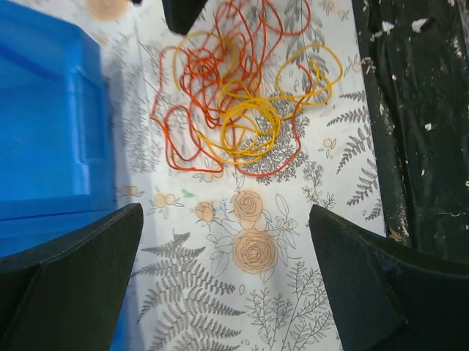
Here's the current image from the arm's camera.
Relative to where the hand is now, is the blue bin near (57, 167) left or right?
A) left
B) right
A) left
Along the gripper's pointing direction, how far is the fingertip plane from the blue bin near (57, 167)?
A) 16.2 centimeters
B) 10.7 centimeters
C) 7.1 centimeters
B) 10.7 centimeters
